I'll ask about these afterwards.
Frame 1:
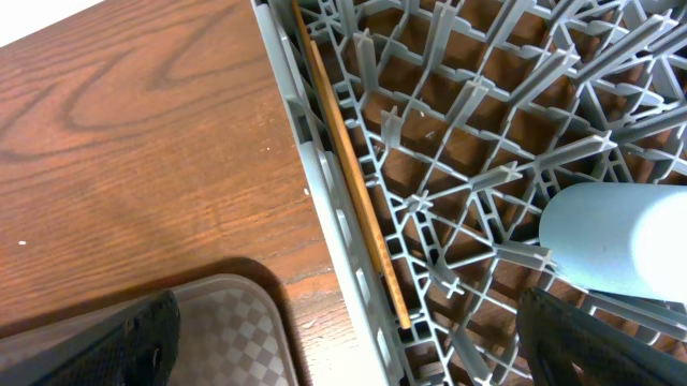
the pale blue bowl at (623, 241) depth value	0.177 m
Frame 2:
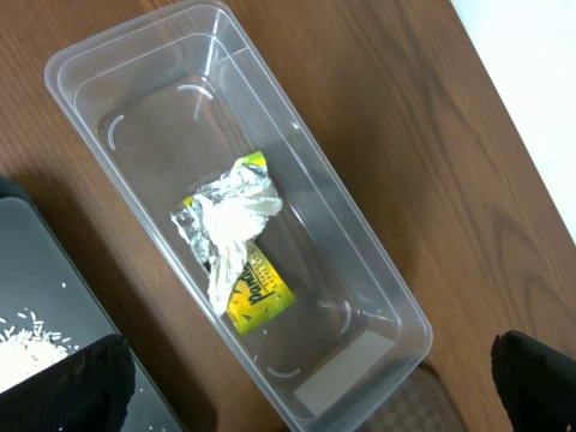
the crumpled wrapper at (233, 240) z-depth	0.316 m
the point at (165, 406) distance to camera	0.328 m
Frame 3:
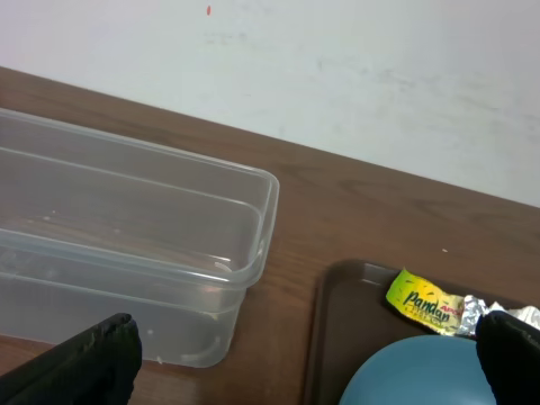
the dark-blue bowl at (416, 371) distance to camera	0.254 m
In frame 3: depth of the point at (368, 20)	0.501 m
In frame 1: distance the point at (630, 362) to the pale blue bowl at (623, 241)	0.152 m
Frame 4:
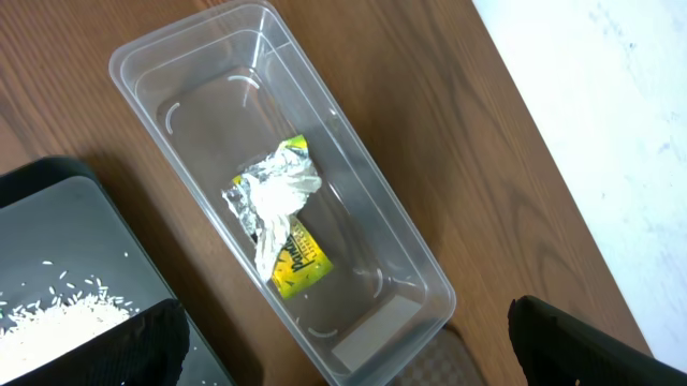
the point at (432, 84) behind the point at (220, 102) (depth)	0.102 m
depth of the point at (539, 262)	0.485 m
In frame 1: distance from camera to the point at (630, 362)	0.059 m
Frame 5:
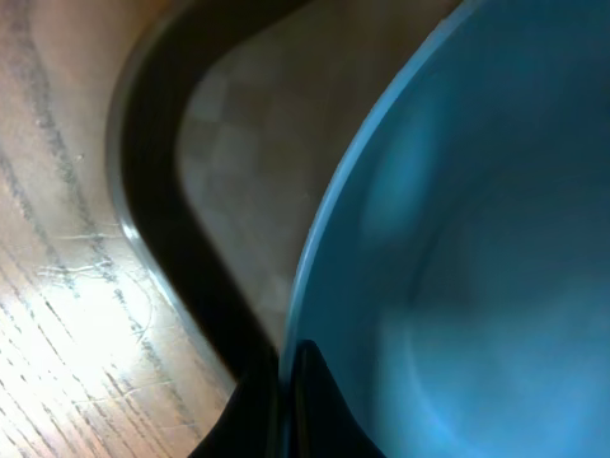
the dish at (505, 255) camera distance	0.120 m
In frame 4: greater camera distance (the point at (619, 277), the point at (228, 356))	the point at (619, 277)
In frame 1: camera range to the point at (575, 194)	0.235 m
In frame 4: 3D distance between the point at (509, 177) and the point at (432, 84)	0.167 m
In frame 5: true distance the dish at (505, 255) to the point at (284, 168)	0.067 m
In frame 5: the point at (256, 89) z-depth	0.113 m
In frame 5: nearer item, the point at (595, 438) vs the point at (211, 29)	the point at (211, 29)
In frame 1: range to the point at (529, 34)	0.286 m
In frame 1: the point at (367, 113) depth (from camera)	0.300 m
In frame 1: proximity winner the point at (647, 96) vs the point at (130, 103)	the point at (647, 96)
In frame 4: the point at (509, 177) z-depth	0.482 m
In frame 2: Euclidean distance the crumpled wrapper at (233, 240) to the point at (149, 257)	0.081 m
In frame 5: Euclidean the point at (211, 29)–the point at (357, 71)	0.041 m
